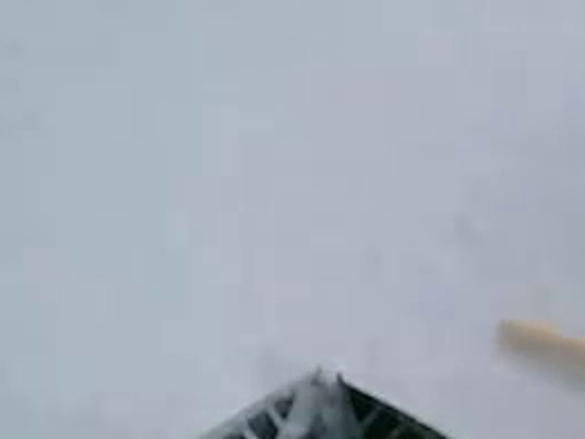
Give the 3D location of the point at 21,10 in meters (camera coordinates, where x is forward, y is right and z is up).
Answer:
(0.392, -0.101, 0.079)

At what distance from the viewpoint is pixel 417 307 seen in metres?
0.247

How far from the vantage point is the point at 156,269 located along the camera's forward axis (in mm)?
286

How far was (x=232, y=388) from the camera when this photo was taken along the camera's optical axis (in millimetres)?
252

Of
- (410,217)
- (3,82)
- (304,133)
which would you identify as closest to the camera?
(410,217)

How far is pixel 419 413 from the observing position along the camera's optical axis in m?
0.228

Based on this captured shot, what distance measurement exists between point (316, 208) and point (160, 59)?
9.7 cm

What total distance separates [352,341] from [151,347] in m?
0.055

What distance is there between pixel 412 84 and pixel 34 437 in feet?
0.464

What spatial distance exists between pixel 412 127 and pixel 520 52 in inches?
1.53

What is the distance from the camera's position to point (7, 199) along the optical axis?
0.326 meters

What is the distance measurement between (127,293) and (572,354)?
0.124m

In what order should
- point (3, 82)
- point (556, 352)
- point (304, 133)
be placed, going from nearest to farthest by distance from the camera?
point (556, 352) < point (304, 133) < point (3, 82)

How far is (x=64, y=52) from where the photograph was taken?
0.366 meters

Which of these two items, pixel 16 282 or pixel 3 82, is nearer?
pixel 16 282

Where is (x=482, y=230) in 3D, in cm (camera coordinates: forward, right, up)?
(25.4, 4.8, -0.3)

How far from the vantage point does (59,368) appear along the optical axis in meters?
0.276

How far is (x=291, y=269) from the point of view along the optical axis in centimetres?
26.9

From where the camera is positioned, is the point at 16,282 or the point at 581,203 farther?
the point at 16,282

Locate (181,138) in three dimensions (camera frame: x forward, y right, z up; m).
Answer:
(0.316, -0.034, 0.025)

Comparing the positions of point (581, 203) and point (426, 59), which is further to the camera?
point (426, 59)

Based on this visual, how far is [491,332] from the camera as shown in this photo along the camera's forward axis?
23.5 centimetres

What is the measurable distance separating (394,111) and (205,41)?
0.268 ft
